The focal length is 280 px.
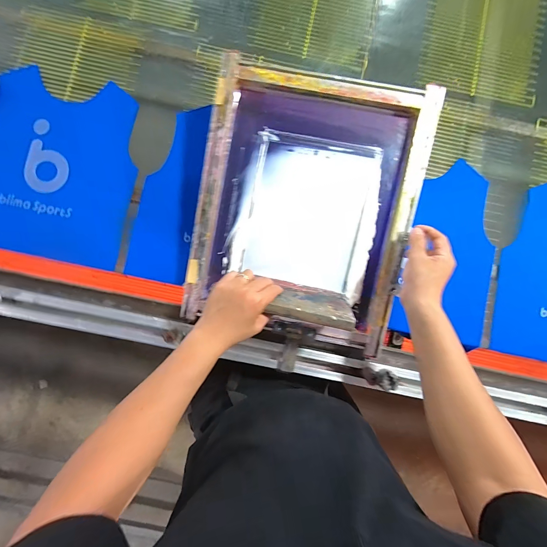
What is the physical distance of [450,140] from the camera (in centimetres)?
62.0

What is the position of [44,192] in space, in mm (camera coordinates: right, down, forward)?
(-480, -170, 580)

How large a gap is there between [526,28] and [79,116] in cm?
102.3

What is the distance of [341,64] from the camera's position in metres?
0.62

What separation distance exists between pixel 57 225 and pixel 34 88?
1.018 feet

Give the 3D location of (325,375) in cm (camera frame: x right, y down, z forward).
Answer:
(10.4, 20.3, 55.0)

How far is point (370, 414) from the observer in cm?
72.3

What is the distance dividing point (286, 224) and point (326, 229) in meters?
0.08

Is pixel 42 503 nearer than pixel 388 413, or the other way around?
pixel 42 503

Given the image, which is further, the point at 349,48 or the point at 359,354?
the point at 349,48

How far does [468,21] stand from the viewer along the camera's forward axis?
63.6cm

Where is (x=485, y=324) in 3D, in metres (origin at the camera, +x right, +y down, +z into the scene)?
(0.443, 0.107, 0.577)

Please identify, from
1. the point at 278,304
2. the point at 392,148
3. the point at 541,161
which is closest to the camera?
the point at 278,304

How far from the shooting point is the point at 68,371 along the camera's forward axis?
1287 mm

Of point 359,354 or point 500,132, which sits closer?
point 359,354

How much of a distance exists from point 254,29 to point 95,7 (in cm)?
35.1

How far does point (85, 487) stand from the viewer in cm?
26.9

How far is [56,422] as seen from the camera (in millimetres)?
1273

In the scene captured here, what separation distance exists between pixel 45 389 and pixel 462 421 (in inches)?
64.40

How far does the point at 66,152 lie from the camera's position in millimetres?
590

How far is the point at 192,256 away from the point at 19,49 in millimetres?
602

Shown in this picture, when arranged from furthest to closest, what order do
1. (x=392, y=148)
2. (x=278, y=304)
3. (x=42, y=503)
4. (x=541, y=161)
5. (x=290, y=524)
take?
(x=541, y=161) → (x=392, y=148) → (x=278, y=304) → (x=42, y=503) → (x=290, y=524)

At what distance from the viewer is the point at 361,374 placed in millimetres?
548
